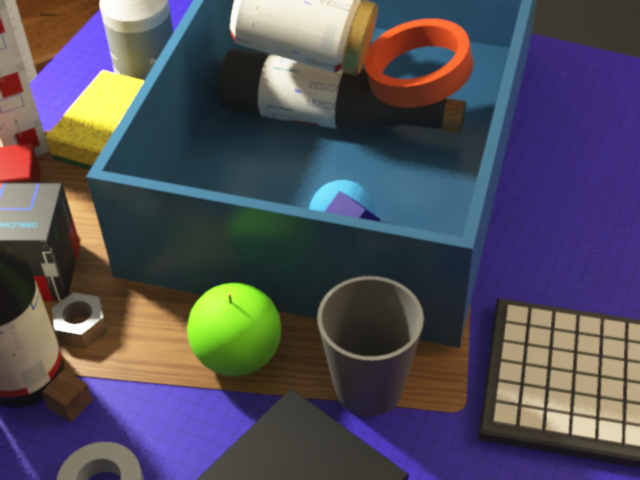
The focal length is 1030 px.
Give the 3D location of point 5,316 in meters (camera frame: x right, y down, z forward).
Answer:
(-0.220, 0.053, 0.719)

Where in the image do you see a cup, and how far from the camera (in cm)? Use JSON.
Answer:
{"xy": [370, 331], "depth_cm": 79.2}

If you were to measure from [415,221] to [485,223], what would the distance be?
0.081 m

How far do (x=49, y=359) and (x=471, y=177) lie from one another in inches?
16.14

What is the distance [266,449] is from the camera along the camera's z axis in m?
0.731

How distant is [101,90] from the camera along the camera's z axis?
1003 millimetres

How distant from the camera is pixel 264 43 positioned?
35.37 inches

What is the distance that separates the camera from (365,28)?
0.876 meters

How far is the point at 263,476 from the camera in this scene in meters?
0.717

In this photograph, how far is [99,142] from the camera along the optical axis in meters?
0.952

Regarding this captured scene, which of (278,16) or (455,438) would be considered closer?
(455,438)

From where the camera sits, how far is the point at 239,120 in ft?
3.309

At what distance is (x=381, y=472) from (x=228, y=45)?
1.640ft

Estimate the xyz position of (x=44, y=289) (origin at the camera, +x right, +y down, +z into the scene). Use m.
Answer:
(-0.228, 0.041, 0.853)

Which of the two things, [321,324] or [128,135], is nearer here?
[321,324]

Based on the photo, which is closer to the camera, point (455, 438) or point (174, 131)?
point (455, 438)

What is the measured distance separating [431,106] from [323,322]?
0.968ft

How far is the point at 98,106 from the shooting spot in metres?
0.987
